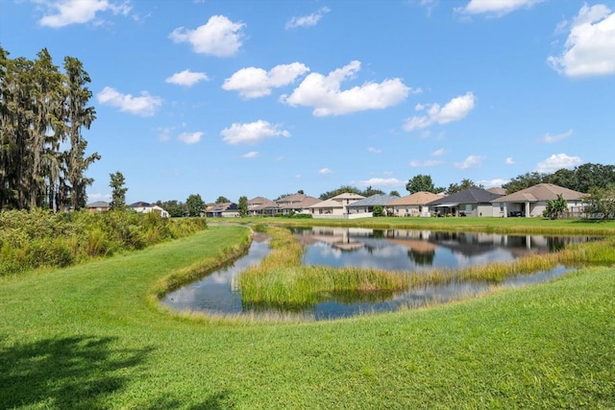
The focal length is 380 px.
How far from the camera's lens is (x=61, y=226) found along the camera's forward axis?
20641 mm

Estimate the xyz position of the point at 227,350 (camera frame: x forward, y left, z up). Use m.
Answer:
(6.80, 1.44, -2.63)

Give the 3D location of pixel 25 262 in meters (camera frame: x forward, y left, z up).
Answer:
(15.59, 11.63, -2.38)

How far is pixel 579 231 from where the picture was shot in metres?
35.8

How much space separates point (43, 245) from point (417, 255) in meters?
21.9

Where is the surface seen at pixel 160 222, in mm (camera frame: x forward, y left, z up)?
(33719, 13076, -1543)

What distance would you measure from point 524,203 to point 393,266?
45.2 metres

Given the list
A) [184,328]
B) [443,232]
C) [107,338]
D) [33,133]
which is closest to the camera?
[107,338]

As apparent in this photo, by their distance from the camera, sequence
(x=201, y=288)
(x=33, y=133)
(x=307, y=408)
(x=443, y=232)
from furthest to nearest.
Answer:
(x=443, y=232), (x=33, y=133), (x=201, y=288), (x=307, y=408)

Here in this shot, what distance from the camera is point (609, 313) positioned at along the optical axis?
658 cm

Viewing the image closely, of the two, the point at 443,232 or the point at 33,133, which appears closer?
the point at 33,133

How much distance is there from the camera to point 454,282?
16.9m

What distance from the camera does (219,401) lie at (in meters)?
4.95

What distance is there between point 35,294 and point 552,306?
13.5m

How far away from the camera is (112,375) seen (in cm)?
574

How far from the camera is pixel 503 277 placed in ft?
56.5

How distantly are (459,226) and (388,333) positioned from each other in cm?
4302

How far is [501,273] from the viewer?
1772cm

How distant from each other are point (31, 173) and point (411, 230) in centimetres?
3997

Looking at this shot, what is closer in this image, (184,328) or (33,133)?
(184,328)

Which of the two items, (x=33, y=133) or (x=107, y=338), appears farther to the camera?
(x=33, y=133)

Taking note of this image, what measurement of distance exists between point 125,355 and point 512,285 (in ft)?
46.3

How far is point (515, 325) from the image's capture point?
666 cm
